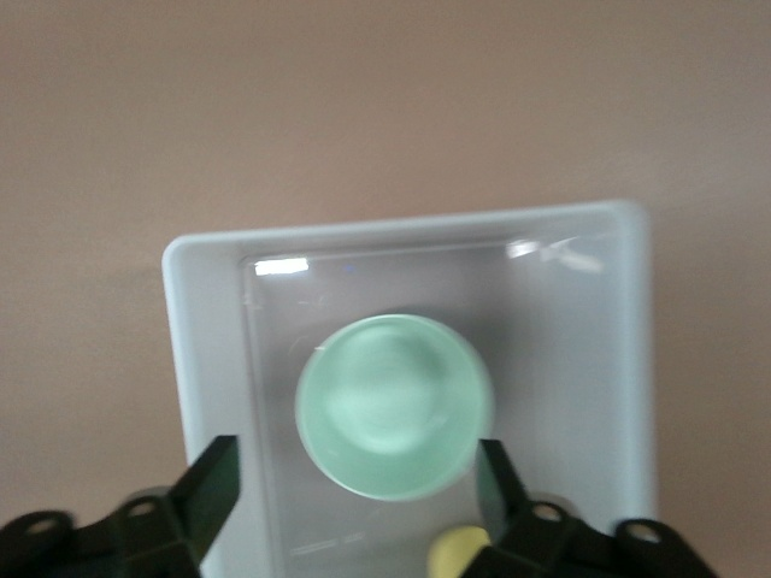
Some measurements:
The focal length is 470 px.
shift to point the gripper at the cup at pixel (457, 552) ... 2.3 inches right / 5.5 inches down
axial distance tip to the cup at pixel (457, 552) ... 6.4 inches
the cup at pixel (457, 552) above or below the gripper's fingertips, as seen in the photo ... Below
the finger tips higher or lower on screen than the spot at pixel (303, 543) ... Higher
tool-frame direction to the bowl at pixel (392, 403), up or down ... Down
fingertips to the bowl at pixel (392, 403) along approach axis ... 7.2 inches
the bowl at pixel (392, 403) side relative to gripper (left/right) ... Right
